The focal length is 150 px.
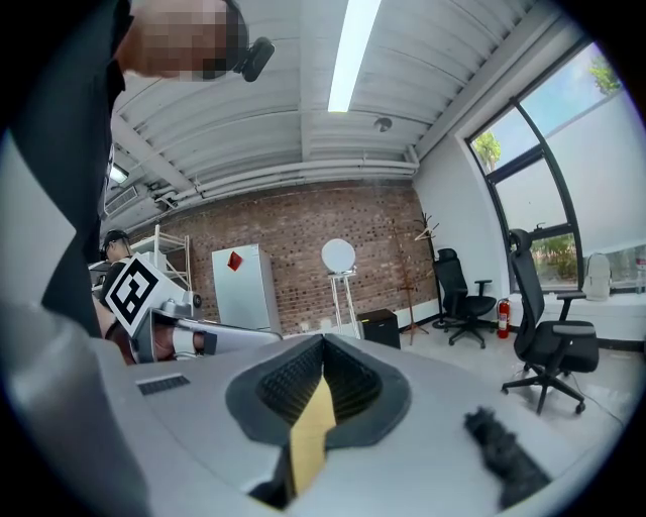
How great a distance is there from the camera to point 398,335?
5.288 feet

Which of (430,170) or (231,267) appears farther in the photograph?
(430,170)

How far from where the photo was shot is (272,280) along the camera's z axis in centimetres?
195.8

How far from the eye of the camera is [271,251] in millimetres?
2107

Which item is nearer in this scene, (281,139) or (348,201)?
(281,139)

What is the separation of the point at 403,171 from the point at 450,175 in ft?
2.491

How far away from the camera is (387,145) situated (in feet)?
6.825

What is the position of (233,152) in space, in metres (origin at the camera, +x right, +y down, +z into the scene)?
(-1.306, -1.523, 1.693)

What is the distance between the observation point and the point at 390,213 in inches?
92.85

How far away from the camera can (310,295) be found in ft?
6.879

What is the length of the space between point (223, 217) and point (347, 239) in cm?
197.5

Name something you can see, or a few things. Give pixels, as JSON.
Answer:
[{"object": "bulb", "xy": [337, 254]}]

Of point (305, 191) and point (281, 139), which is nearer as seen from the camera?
point (281, 139)

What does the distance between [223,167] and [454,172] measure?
11.418 feet

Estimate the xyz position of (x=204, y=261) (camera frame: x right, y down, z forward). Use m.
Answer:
(-1.873, 0.011, 1.979)

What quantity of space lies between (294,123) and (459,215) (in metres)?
2.558

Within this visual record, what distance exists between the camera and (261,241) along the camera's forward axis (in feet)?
6.916

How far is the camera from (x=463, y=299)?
60.67 inches
